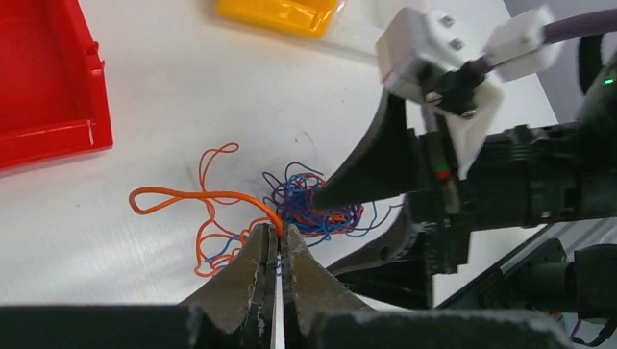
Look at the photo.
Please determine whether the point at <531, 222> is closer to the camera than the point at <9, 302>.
yes
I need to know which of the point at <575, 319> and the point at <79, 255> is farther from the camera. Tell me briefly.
That would be the point at <575, 319>.
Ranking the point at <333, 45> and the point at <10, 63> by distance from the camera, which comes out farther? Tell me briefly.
The point at <333, 45>.
